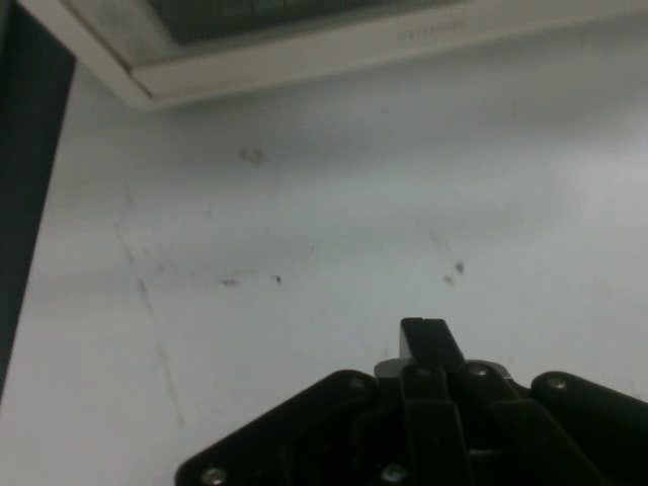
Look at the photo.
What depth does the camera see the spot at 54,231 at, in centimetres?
roughly 47.2 cm
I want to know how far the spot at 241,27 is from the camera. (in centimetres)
roughly 37.9 cm
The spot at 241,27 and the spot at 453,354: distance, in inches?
roughly 11.5 in
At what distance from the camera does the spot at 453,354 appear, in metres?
roughly 0.151 m
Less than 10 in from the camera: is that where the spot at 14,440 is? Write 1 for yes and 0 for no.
0
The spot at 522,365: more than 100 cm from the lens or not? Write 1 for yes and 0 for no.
0
